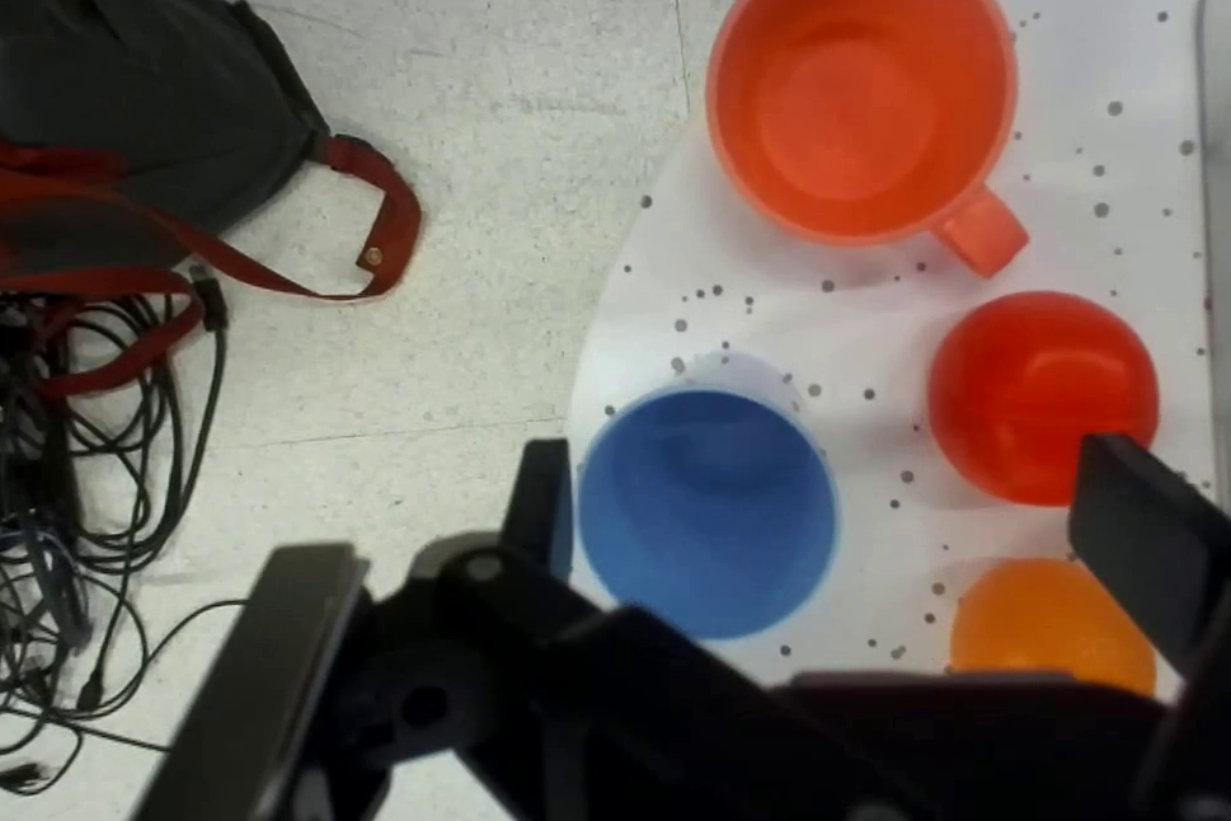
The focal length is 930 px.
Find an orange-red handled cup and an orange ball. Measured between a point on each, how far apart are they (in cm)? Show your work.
Orange-red handled cup: pixel (861, 90), depth ~ 21.2 cm
Orange ball: pixel (1049, 623), depth ~ 19.9 cm
Difference across the image ~ 12.3 cm
Depth difference = 21.2 - 19.9 = 1.3 cm
Distance = sqrt(difference across the image**2 + depth difference**2) = sqrt(12.3**2 + 1.3**2) = 12.4 cm
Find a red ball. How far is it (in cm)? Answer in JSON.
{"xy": [1044, 397], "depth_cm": 18.5}
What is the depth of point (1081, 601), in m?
0.201
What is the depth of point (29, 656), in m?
0.934
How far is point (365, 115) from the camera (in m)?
0.798
